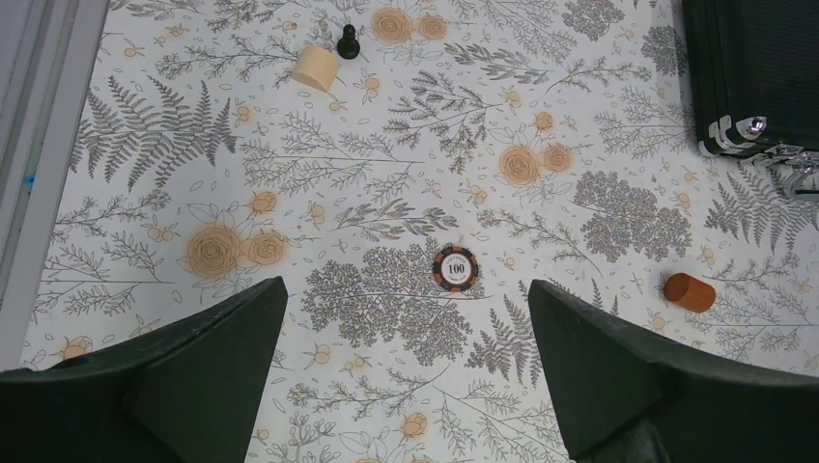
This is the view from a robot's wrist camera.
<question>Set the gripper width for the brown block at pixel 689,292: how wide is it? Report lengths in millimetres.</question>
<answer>Around 28 mm across.</answer>
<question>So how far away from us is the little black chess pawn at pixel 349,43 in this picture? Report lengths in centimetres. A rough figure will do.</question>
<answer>It's 37 cm away.</answer>
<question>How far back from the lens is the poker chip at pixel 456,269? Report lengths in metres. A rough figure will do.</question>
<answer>The camera is 0.36 m from the poker chip at pixel 456,269.</answer>
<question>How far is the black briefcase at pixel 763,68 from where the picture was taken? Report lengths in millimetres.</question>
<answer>About 382 mm.</answer>
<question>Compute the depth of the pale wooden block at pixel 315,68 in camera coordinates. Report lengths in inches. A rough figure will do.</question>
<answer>14 in from the camera.</answer>
